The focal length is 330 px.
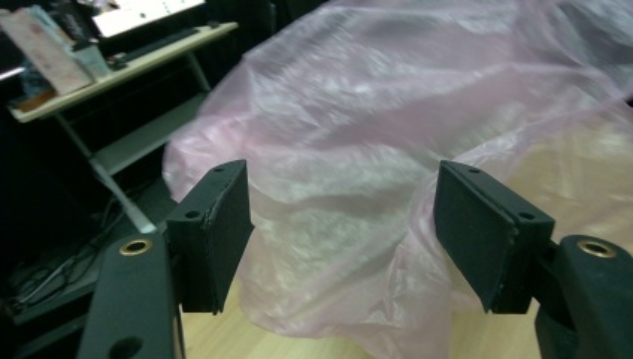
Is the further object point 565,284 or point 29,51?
point 29,51

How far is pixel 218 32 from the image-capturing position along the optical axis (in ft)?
5.226

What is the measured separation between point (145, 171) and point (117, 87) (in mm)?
526

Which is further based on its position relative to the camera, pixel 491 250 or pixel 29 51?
pixel 29 51

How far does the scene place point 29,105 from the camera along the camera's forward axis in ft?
3.857

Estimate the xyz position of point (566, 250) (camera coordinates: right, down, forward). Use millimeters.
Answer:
(52, 15, 67)

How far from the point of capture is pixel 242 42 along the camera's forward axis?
2205 millimetres

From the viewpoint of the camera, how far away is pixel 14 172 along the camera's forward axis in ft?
4.205

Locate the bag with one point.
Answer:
(387, 150)

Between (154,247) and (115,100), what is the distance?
6.796 feet

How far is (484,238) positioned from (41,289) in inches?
77.84

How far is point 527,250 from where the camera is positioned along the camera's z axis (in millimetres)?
73

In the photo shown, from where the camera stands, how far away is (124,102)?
5.952 feet

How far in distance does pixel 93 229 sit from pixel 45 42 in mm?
829

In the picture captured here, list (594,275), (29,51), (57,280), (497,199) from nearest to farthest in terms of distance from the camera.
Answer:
(594,275)
(497,199)
(29,51)
(57,280)

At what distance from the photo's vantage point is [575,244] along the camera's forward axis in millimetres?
69

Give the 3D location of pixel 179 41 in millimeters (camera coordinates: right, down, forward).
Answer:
(-682, -691, 1609)

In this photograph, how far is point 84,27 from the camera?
1.512 metres
